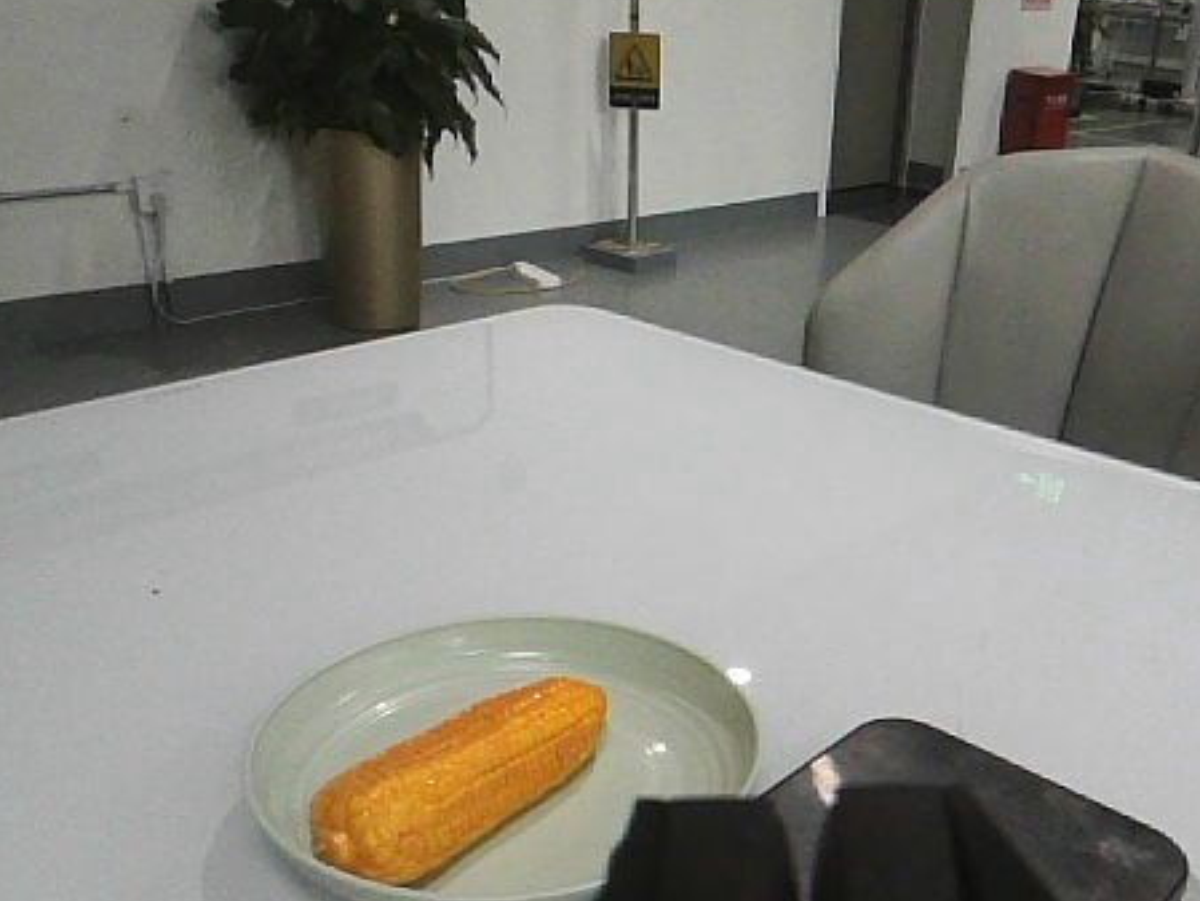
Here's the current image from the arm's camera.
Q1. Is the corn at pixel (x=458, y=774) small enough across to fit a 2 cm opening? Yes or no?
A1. no

